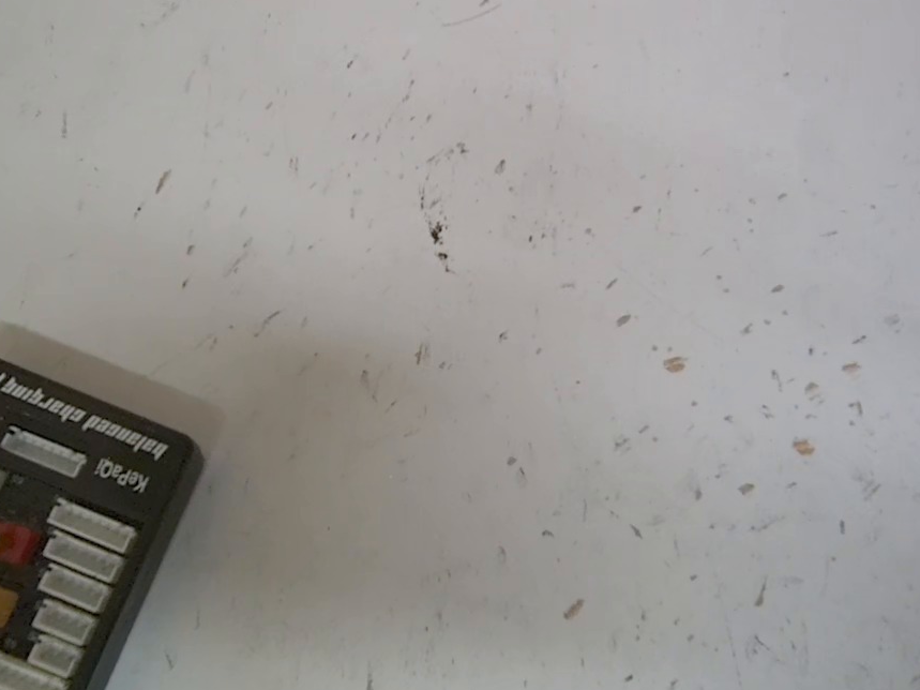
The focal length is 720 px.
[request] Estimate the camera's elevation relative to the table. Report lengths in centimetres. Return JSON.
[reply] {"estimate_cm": 20.9}
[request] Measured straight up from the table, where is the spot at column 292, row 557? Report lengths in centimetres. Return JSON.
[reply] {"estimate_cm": 0.0}
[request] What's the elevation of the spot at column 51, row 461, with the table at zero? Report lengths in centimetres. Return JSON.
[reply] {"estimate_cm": 1.9}
